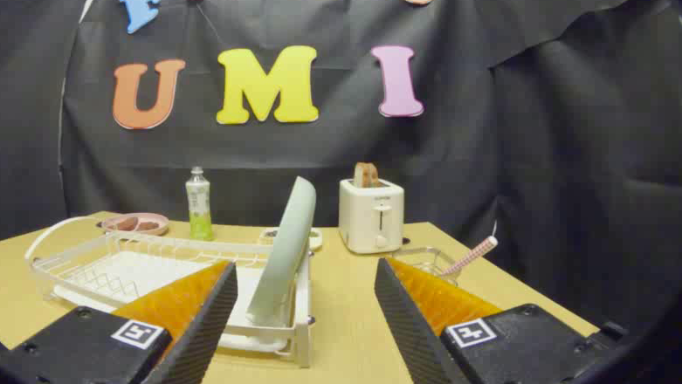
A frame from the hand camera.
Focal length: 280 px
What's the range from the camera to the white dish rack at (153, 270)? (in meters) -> I'd estimate 0.395 m.
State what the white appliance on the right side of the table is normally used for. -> Toasting bread
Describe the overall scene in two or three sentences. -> A light wooden table holds a white dish rack with a pale green plate standing in it, a bottle with a green label, a white toaster with bread in it, a pink plate and a wire basket. Behind the table hangs a dark cloth backdrop with large colorful letters on it. Two gripper fingers with orange pads reach in from the bottom of the view.
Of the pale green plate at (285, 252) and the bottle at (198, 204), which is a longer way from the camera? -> The bottle is farther.
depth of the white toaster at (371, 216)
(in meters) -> Estimated at 0.593 m.
